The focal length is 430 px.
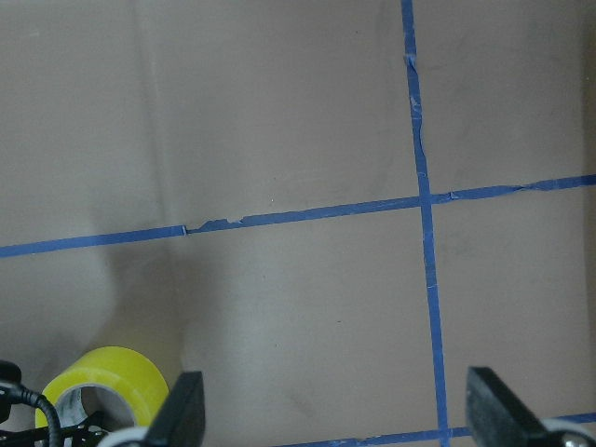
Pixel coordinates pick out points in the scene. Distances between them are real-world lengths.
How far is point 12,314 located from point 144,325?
13.5cm

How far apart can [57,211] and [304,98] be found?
0.860ft

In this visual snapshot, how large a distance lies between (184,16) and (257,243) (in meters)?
0.219

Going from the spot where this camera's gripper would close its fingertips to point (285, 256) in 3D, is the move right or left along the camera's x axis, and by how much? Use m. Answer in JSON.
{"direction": "left", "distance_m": 0.028}

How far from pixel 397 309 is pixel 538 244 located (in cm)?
14.8

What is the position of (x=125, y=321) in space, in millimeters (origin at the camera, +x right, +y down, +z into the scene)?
(-178, 101, 429)

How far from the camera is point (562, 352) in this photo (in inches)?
16.57

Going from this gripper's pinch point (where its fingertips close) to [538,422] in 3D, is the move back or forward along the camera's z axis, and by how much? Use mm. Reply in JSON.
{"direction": "back", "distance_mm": 47}

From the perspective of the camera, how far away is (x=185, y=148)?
405 mm

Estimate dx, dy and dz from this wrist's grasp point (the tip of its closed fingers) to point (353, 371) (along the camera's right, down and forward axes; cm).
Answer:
(3.9, 9.0, 26.8)

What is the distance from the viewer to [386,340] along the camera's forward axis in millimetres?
423

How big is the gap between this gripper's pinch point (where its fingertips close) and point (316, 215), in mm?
259

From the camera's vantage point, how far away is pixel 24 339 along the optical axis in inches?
17.07

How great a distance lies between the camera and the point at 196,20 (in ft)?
1.281

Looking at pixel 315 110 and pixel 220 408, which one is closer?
pixel 315 110

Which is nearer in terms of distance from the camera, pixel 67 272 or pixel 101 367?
pixel 101 367

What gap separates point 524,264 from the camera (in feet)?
1.349

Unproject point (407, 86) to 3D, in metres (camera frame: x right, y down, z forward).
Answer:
(0.095, -0.123, 0.394)

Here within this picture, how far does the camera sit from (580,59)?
388mm

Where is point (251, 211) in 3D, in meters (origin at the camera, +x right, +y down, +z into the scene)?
(-0.049, -0.008, 0.411)

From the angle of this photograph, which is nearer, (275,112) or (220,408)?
(275,112)

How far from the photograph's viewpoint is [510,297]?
16.35 inches

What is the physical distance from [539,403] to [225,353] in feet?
1.041

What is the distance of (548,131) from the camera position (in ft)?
1.300

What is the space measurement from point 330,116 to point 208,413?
12.60 inches
